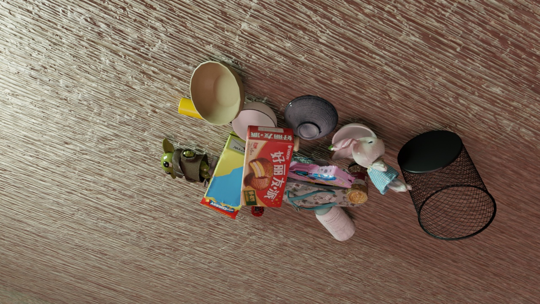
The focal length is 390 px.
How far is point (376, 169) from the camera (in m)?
0.850
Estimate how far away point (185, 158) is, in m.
1.107
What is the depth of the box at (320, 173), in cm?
101.4
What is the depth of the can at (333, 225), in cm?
118.6
